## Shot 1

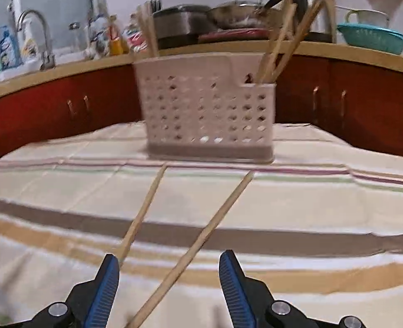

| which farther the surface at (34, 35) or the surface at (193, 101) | The surface at (34, 35). |
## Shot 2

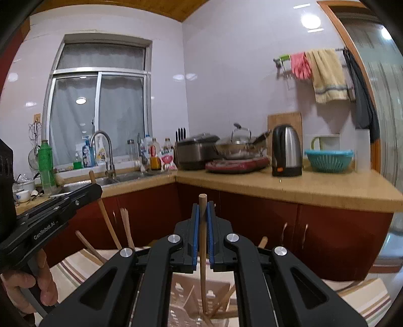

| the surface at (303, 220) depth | 41.2 cm. |
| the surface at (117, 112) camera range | 136.1 cm. |
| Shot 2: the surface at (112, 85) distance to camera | 128.0 cm. |
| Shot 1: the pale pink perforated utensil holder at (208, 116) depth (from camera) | 33.0 cm. |
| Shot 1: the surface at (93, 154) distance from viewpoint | 42.1 cm. |
